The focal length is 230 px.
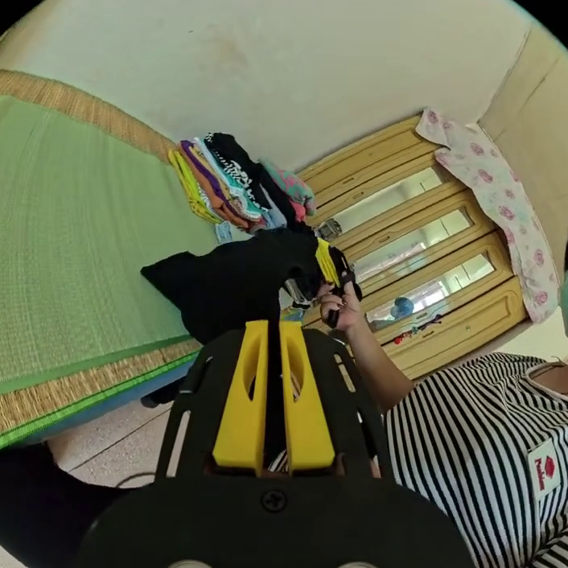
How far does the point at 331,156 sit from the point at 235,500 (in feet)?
8.231

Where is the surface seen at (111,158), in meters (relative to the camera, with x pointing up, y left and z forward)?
(0.478, 0.588, 0.604)

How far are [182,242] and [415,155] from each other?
225.1 cm

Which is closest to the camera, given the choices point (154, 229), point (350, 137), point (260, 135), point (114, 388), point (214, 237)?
point (114, 388)

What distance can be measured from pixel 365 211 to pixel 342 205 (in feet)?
0.739

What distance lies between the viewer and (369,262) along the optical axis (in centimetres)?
200.6

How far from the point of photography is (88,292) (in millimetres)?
356

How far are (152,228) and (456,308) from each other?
2298mm

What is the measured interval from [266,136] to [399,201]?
129.4 centimetres

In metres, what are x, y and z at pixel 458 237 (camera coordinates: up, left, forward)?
(0.505, -1.611, 1.764)

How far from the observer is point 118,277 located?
449 mm

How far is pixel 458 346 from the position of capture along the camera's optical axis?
1.691 meters

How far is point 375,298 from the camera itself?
1.968m

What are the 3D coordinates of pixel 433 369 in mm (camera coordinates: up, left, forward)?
(-731, -1418, 1751)

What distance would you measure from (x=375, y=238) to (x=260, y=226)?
110.3cm

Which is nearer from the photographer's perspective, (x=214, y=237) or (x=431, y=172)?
(x=214, y=237)

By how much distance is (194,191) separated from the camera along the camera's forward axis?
3.313 ft

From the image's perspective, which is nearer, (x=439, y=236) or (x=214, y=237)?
(x=214, y=237)

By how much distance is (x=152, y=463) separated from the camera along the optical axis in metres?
0.718

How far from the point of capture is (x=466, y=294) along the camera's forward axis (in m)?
1.710

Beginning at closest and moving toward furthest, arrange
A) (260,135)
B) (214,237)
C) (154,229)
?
(154,229) < (214,237) < (260,135)

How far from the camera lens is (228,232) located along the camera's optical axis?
1.052 m
